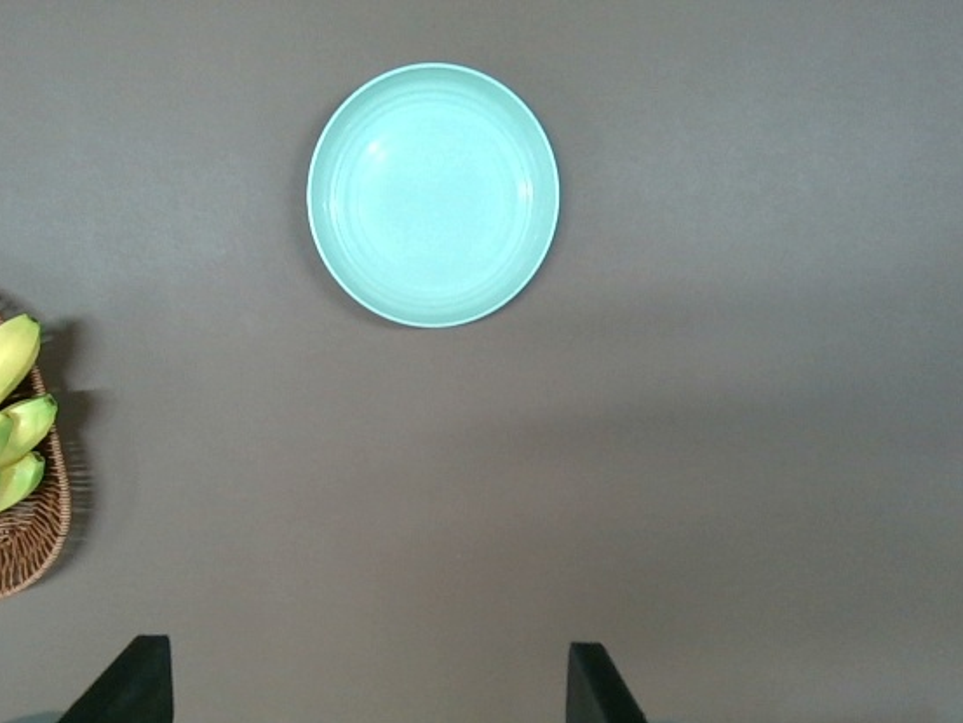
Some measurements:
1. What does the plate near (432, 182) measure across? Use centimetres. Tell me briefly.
I'd say 19.7 cm.
